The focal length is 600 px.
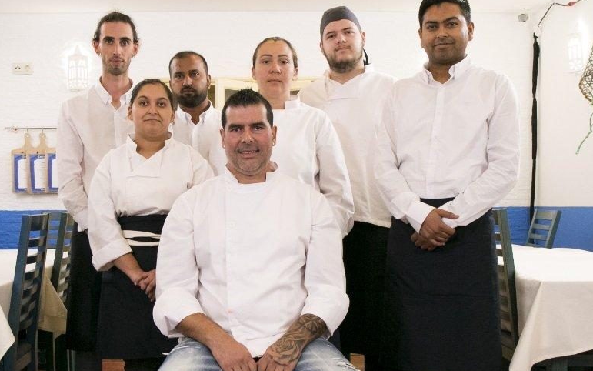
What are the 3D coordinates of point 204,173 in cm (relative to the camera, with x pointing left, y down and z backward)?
(33, -4, -219)

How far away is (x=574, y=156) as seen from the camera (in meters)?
5.35

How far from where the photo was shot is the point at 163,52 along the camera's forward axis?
20.1 feet

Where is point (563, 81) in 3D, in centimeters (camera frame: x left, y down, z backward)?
(-244, -94, -556)

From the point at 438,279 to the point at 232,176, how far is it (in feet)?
2.56

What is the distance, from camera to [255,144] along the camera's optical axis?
6.15ft

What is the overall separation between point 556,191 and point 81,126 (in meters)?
4.67

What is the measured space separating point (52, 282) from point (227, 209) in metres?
1.70

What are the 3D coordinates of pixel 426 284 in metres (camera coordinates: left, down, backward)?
(-0.44, 0.34, -2.06)

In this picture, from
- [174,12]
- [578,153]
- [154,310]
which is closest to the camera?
[154,310]

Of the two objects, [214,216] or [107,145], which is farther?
[107,145]

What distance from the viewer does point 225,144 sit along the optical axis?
1.91 metres

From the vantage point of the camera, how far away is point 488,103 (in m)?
2.08

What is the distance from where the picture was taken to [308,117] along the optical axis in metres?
2.29

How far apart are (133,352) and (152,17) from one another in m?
4.78

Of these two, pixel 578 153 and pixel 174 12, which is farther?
pixel 174 12

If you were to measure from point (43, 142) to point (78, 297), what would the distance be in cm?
414

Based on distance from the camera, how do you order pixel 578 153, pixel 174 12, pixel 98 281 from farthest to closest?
1. pixel 174 12
2. pixel 578 153
3. pixel 98 281

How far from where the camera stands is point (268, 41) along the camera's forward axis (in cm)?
234

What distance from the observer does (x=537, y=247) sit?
13.2 feet

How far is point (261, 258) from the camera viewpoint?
1.81 metres

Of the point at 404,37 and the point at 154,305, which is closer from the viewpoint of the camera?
the point at 154,305

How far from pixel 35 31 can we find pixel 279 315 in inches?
212
